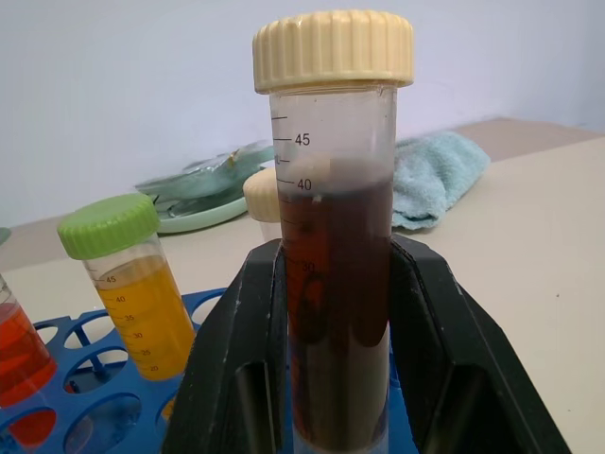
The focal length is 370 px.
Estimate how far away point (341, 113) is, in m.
0.071
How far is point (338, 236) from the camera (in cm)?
7.8
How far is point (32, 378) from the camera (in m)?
0.158
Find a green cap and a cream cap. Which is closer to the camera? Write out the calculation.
Green cap: at (112, 224), depth ~ 12.6 cm
Cream cap: at (331, 46), depth ~ 6.6 cm
Compare the depths: 6.6 < 12.6
Closer to the camera: cream cap
